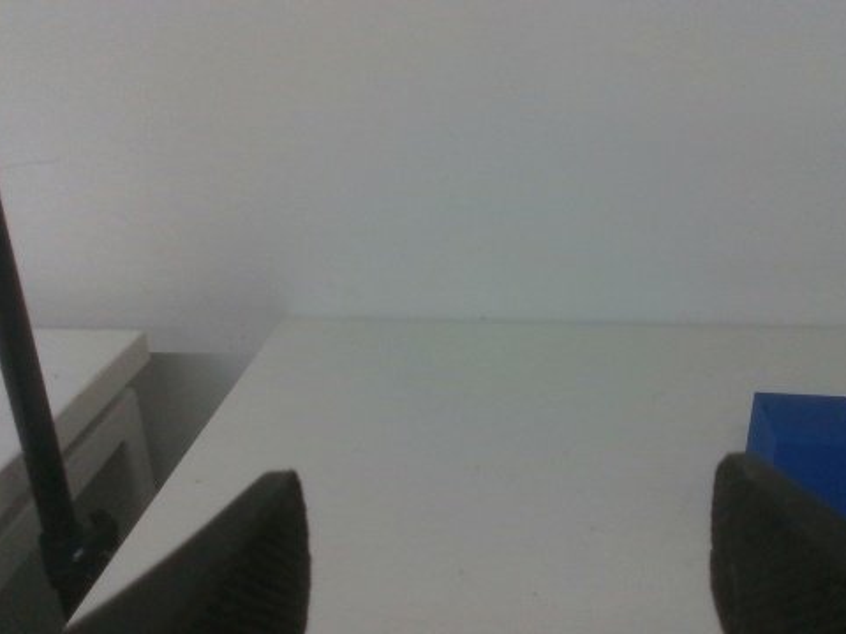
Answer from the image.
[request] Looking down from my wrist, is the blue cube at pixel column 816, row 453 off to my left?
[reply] no
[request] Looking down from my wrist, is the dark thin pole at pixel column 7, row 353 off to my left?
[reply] yes
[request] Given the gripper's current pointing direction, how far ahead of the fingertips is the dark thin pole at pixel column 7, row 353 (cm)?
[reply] 31.4 centimetres
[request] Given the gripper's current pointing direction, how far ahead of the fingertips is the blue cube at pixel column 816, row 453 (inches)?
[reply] 9.2 inches
